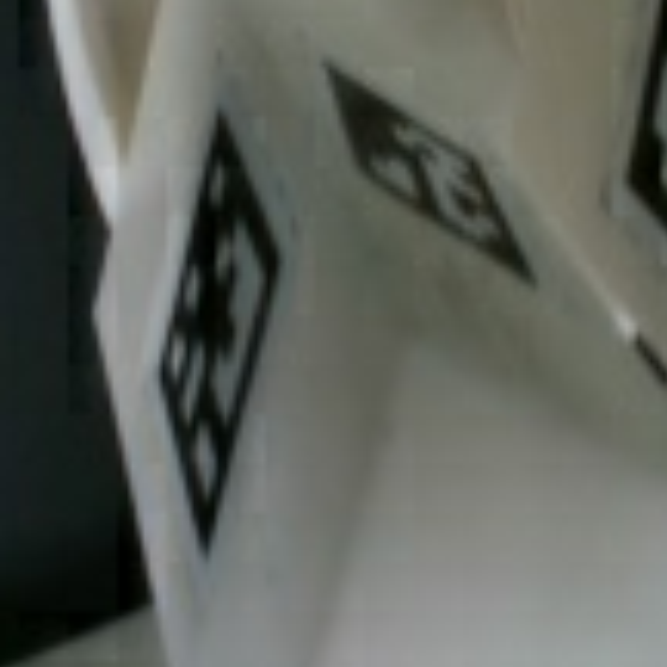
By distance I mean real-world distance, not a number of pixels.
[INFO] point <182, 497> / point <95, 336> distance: 2.6 in
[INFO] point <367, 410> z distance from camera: 3.0 in
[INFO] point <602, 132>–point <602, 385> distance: 1.6 in
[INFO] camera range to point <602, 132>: 4.8 in
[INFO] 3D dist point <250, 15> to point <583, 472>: 1.9 in
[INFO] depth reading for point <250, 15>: 4.2 in
